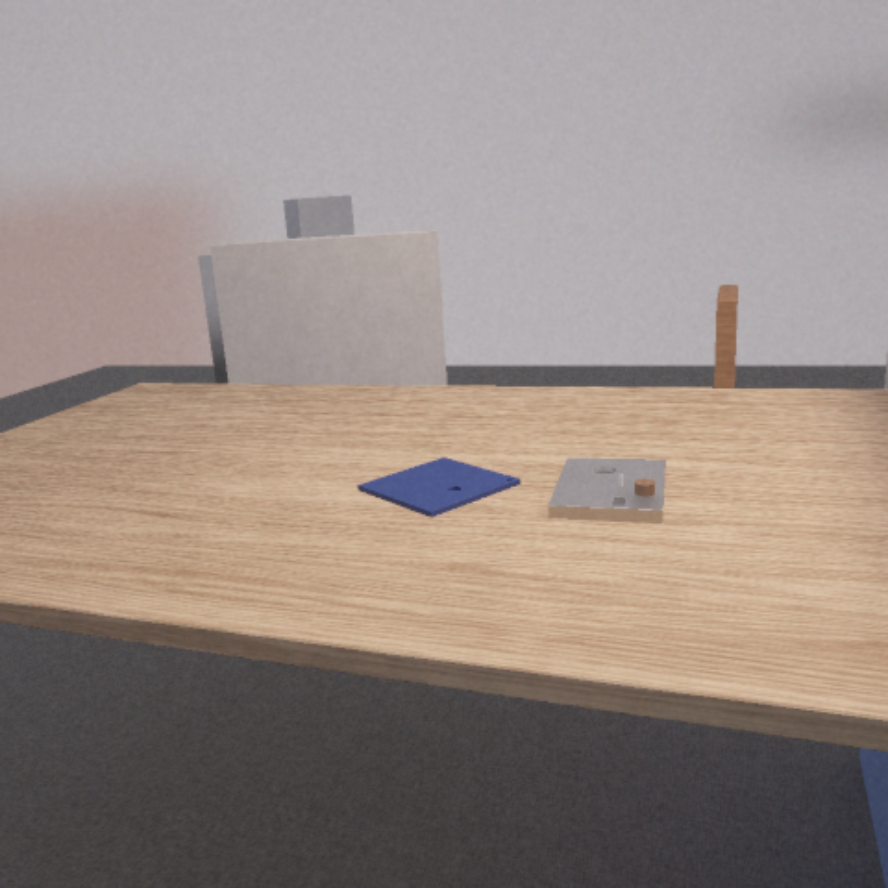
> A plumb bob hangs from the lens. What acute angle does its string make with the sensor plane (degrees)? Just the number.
17
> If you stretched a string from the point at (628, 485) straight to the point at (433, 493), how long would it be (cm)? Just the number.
25.5
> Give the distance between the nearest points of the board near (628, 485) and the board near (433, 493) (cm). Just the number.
5.6
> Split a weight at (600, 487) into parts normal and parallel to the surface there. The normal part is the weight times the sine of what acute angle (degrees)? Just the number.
90
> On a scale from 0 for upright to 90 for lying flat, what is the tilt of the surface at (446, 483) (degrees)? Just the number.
89
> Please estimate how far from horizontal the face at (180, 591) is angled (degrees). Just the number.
0
